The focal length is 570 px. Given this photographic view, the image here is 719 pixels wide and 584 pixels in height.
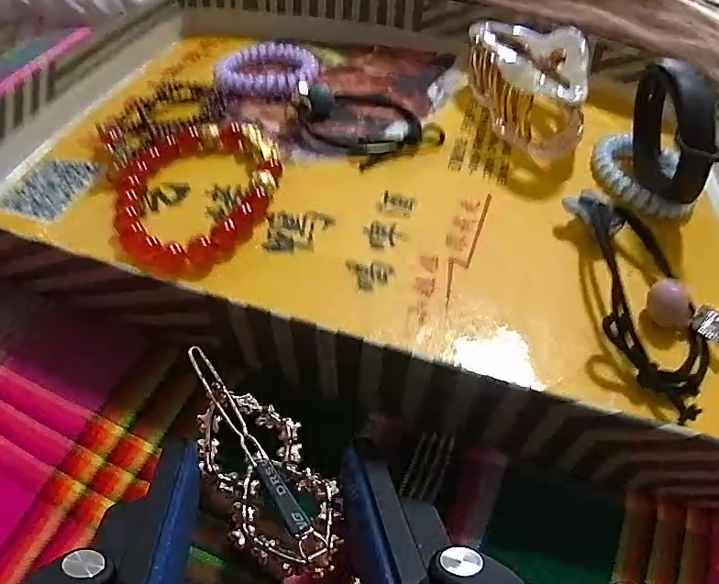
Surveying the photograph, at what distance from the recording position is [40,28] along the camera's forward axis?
0.557 m

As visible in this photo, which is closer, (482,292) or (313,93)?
(482,292)

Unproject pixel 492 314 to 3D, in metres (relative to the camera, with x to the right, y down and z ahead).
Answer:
(0.041, 0.007, 0.172)

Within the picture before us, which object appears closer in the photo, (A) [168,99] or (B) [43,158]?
(B) [43,158]

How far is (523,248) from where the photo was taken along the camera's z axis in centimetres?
19.3

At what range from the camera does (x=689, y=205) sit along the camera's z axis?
0.698 feet

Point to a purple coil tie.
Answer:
(265, 67)

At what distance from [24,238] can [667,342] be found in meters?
0.205

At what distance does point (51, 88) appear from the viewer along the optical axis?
0.755 ft

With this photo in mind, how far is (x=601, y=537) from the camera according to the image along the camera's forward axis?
128mm

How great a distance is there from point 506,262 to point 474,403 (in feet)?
0.244

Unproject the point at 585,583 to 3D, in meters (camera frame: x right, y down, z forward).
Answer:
(0.059, 0.071, 0.120)

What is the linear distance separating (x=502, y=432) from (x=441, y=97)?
0.182 metres

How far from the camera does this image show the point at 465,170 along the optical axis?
0.222 metres

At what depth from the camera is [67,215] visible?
7.75 inches

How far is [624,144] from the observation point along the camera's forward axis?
0.779ft

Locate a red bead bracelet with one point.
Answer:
(197,214)

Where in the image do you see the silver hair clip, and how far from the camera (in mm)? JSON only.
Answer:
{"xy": [271, 479], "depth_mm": 120}

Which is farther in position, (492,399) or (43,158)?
(43,158)

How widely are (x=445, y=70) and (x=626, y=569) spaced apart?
0.826ft
